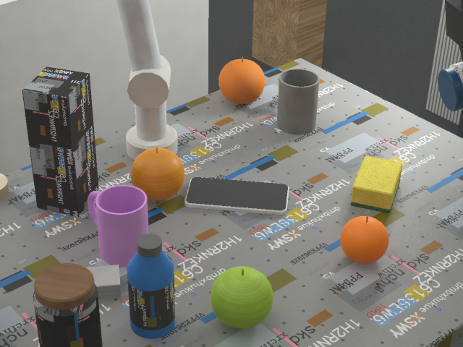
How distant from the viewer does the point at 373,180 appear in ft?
4.486

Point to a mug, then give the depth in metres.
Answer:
[119,225], 1.204 metres

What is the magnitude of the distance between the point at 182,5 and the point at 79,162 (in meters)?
0.726

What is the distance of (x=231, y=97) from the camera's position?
1602 mm

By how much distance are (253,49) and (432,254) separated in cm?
205.8

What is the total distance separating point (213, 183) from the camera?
140.4cm

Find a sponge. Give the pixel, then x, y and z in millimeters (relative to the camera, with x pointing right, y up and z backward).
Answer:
[376, 184], at (220, -17, -1358)

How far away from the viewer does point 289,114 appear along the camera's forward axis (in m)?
1.528

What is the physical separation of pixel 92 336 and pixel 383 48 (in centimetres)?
253.0

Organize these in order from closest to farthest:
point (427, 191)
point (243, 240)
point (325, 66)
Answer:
point (243, 240) < point (427, 191) < point (325, 66)

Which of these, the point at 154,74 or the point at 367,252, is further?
the point at 154,74

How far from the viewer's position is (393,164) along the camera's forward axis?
140.5 cm

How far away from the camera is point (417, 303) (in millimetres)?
1192

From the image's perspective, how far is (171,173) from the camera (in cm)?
133.5

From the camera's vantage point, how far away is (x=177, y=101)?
2.050 meters

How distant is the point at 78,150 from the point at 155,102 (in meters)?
0.169

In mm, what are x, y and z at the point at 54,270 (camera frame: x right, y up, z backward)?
(-202, -111, -1019)

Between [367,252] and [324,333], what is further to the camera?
[367,252]

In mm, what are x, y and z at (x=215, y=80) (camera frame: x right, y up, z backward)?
(-57, 324, -3117)
